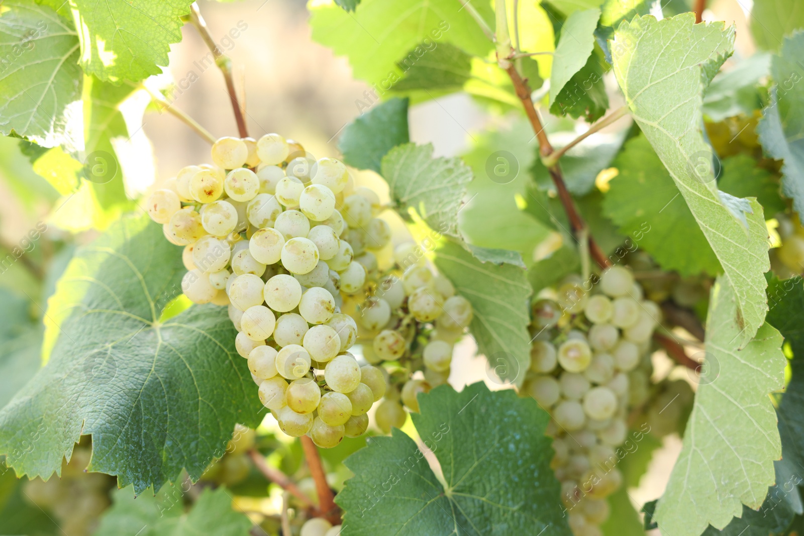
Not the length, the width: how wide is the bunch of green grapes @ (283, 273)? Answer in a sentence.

A grasp on the bunch of green grapes @ (283, 273) requires a jaw opening of about 87 millimeters.

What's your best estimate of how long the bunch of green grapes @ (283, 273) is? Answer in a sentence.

The estimate for the length of the bunch of green grapes @ (283, 273) is 134 millimeters.

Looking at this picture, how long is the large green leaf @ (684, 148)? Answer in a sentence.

Taking its longest dimension, the large green leaf @ (684, 148) measures about 131 millimeters.

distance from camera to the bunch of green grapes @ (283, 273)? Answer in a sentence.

The depth at the bunch of green grapes @ (283, 273) is 344 millimeters.

